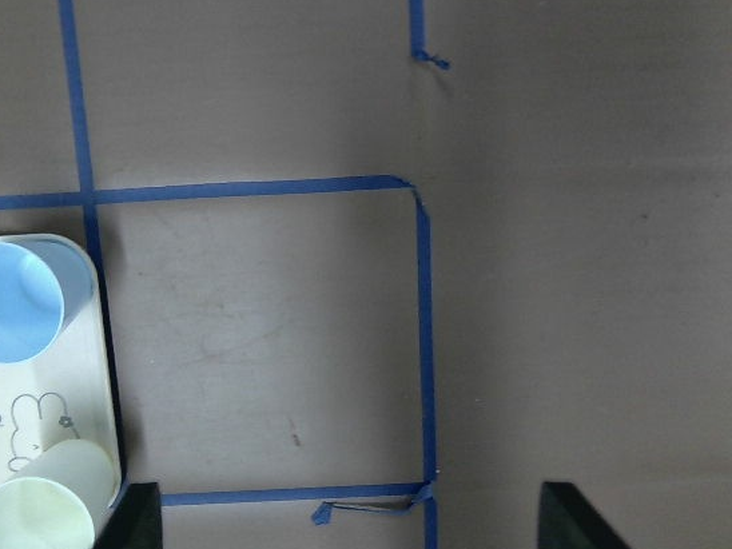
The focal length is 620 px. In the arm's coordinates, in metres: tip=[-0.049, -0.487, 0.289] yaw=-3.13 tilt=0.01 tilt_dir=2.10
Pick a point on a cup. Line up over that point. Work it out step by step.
Cup: pixel (39, 520)
Going straight down, the gripper lands at: (325, 300)
Error right in the image ≈ -0.214 m
Error up in the image ≈ -0.157 m
Image right, in the arm's axes = (cos(yaw), sin(yaw)) = (cos(-3.13), sin(-3.13)) = (-1.000, -0.012)
Image up, in the arm's axes = (-sin(yaw), cos(yaw)) = (0.012, -1.000)
Move = error right × image right + error up × image up = -0.214 × (-1.000, -0.012) + (-0.157) × (0.012, -1.000) = (0.212, 0.160) m
New position = tip + move = (-0.049, -0.487) + (0.212, 0.160) = (0.163, -0.327) m
Distance to move = √(0.212² + 0.160²) = 0.266 m
Already lined up (within 0.02 m)? 0.266 ≥ 0.02, so no
